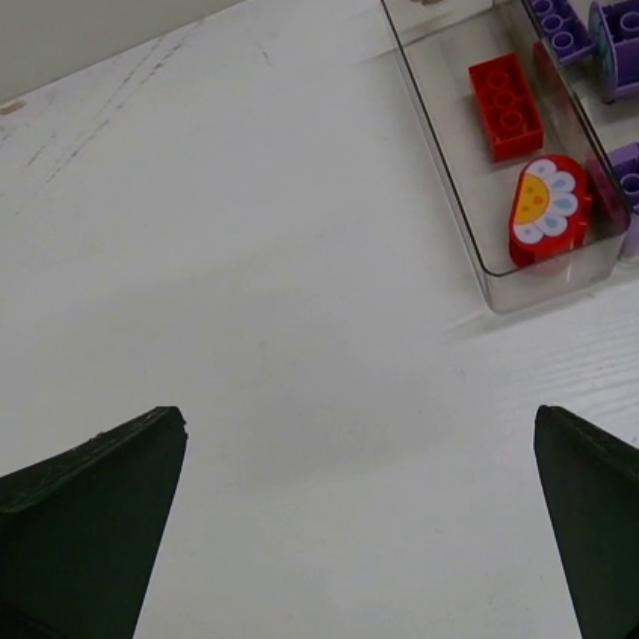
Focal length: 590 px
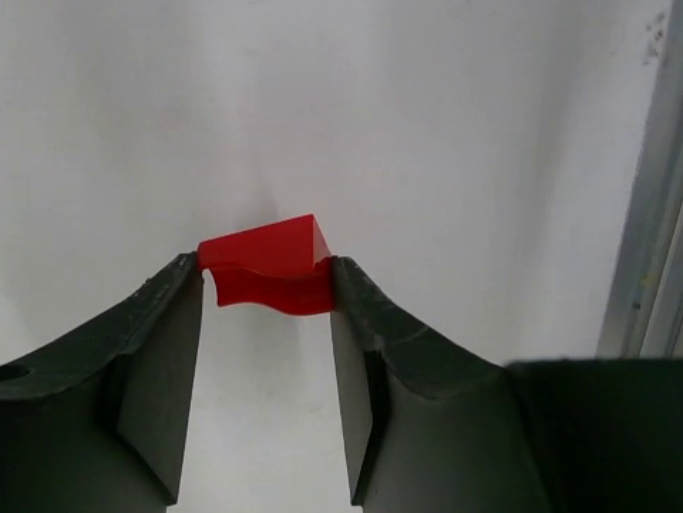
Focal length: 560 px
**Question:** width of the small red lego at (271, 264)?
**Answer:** About 1.2 inches

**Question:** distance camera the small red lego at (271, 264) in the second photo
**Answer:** About 5.5 inches

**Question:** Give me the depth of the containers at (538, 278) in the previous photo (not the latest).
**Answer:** About 12.4 inches

